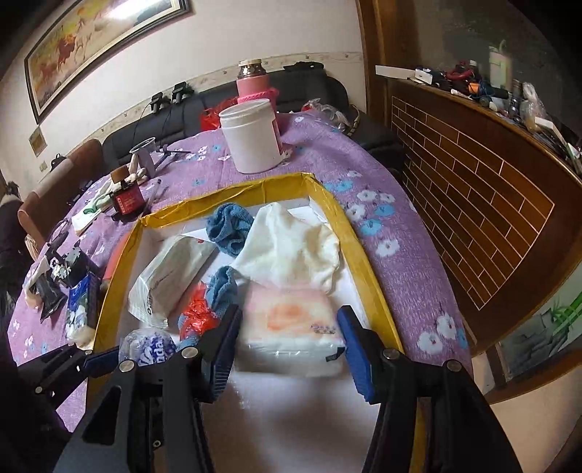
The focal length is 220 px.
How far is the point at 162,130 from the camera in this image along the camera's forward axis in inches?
46.17

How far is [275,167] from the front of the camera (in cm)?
33.4

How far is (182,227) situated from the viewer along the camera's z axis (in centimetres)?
25.0

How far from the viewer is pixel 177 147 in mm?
534

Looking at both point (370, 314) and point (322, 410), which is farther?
point (370, 314)

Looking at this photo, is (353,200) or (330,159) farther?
(330,159)

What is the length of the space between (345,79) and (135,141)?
1.587 meters

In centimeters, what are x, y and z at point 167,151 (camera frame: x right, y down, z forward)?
(-29.8, -24.9, 46.1)

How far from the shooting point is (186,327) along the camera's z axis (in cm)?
14.2

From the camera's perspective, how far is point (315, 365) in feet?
0.373

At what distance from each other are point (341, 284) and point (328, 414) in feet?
0.341

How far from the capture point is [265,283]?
164 millimetres

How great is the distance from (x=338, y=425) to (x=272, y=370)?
0.061 metres

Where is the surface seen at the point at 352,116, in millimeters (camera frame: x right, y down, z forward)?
(378, -779, 1085)

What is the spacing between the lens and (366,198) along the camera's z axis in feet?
0.749

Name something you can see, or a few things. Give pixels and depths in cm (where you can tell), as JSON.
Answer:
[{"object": "pink tissue pack", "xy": [291, 328]}, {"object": "table", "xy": [400, 255], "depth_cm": 17.6}]

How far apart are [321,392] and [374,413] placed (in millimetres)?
40

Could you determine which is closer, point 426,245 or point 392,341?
point 392,341
